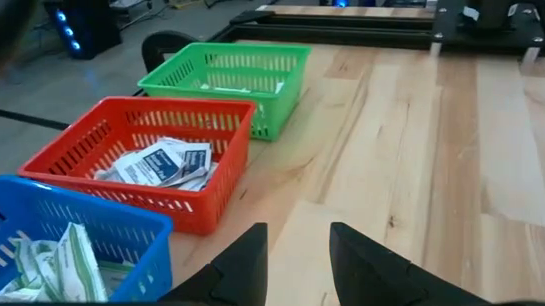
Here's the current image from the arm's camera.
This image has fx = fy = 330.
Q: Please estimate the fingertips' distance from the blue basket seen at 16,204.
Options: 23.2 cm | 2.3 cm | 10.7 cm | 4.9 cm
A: 23.2 cm
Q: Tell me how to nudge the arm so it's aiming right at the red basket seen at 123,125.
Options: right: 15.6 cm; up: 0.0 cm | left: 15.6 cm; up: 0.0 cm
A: left: 15.6 cm; up: 0.0 cm
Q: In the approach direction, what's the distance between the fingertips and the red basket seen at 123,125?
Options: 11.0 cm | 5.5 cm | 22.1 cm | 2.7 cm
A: 22.1 cm
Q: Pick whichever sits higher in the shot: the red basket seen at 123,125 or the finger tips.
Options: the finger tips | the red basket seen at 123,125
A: the red basket seen at 123,125
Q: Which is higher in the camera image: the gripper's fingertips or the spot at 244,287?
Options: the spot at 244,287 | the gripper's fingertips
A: the gripper's fingertips
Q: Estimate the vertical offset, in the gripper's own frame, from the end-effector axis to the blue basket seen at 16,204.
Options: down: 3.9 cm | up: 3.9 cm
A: down: 3.9 cm
